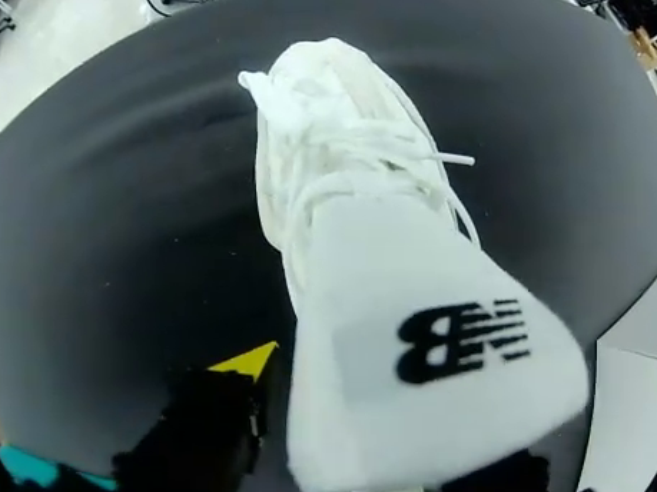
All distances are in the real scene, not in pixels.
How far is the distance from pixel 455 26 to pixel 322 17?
119mm

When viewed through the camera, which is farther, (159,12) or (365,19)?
(159,12)

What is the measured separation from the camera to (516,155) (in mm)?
196

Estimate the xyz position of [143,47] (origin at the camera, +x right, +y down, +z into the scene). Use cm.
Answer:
(-16.1, -16.9, 18.1)

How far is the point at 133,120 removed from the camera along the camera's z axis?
0.591ft

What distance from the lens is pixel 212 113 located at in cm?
18.4

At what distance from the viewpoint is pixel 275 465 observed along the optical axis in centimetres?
18.3

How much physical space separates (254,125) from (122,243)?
0.126 metres

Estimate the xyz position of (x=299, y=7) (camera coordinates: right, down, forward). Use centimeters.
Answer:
(-2.4, -19.5, 18.9)

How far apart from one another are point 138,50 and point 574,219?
410 mm

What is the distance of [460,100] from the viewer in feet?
0.637

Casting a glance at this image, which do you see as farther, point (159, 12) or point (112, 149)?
point (159, 12)

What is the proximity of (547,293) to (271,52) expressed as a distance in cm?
28.7

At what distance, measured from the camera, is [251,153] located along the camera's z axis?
185 millimetres

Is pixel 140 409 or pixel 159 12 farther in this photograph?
pixel 159 12

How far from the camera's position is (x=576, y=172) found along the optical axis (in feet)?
0.657

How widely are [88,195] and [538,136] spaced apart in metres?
0.372

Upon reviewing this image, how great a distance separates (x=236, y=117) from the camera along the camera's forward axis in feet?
0.606

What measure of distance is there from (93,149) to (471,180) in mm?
292

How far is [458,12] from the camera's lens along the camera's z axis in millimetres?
198

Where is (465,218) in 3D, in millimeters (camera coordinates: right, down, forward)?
(93, -18, 189)
